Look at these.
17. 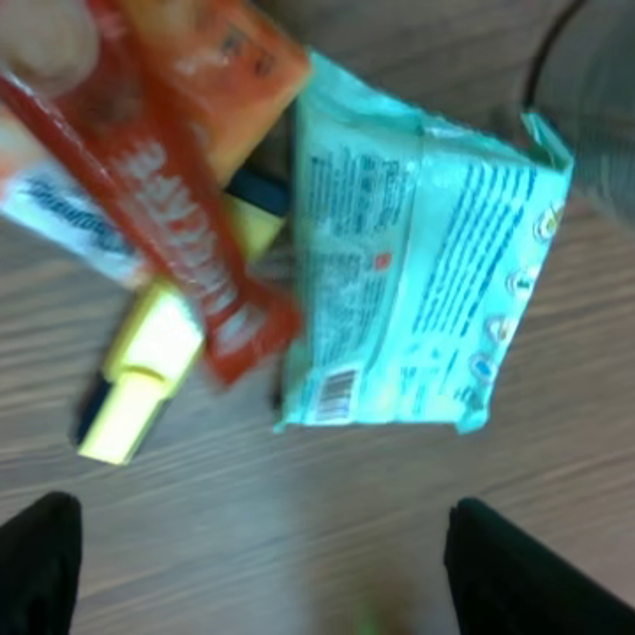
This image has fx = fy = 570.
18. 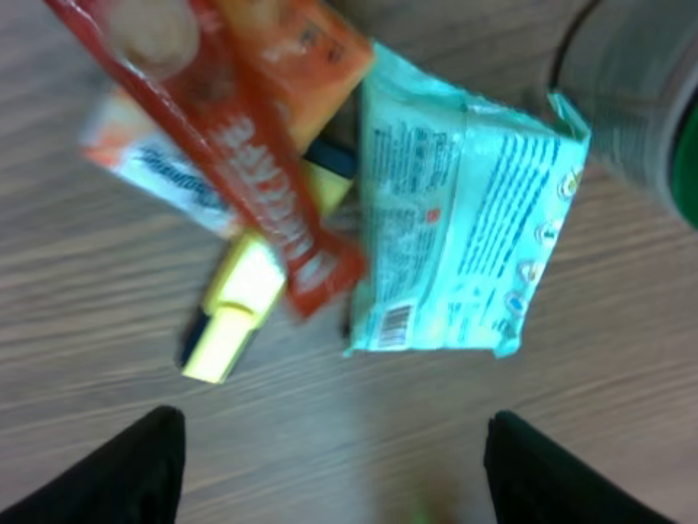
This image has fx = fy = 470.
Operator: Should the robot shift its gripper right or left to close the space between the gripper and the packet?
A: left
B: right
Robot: B
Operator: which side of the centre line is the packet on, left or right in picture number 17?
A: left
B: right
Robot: B
